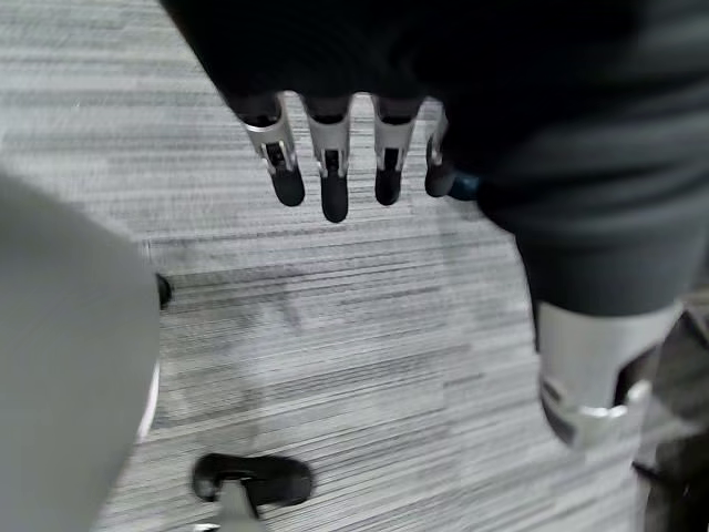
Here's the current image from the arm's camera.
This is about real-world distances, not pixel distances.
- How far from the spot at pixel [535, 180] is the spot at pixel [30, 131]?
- around 26.6 inches
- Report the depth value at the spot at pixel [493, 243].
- around 28.0 inches
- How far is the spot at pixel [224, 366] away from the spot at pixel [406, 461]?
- around 14.5 inches
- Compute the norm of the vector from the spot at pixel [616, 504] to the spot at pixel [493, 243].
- around 26.9 inches
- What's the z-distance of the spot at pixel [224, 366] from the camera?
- around 20.6 inches
